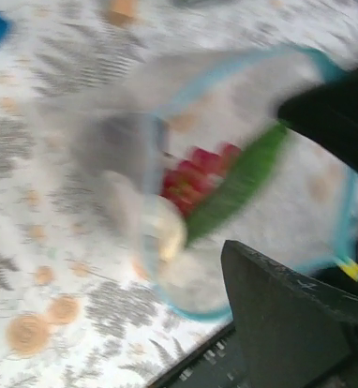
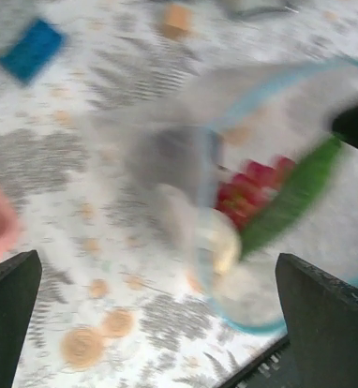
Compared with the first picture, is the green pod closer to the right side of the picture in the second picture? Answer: Yes
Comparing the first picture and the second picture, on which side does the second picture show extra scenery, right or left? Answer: Left
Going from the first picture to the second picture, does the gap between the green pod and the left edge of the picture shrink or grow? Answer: Grow
